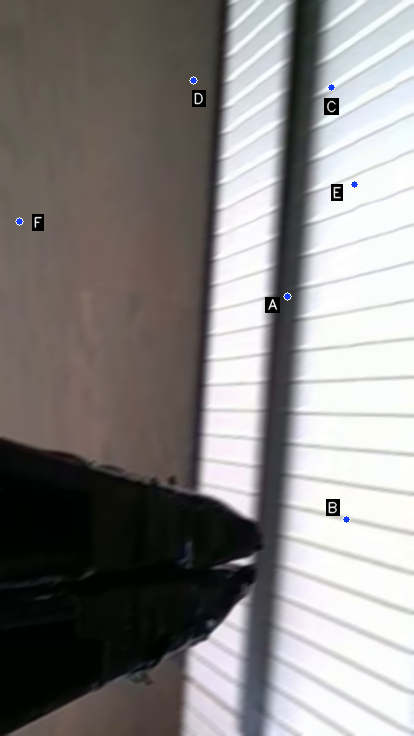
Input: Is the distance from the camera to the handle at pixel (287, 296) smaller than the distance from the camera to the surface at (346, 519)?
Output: no
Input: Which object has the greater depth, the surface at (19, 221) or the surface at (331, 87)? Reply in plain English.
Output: the surface at (19, 221)
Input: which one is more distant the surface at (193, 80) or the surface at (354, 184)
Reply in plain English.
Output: The surface at (193, 80) is further.
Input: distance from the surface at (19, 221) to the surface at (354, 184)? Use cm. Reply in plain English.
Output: About 37.7cm apart.
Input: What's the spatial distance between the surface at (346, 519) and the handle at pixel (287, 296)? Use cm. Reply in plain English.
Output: It's about 16.1cm.
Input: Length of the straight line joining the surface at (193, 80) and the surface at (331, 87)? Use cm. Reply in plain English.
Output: About 35.1cm.
